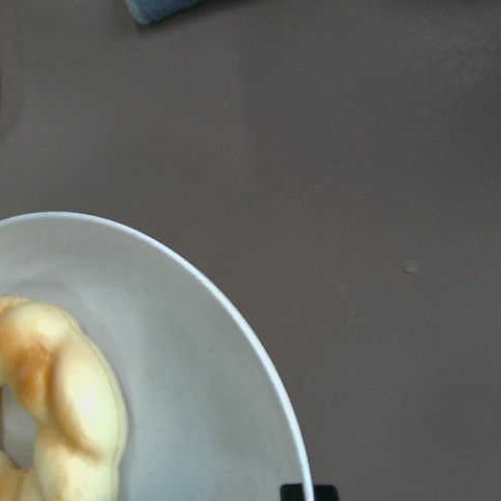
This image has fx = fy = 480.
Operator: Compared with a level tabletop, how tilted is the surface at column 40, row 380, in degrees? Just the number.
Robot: 33
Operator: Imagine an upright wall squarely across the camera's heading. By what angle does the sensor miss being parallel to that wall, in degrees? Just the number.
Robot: 70
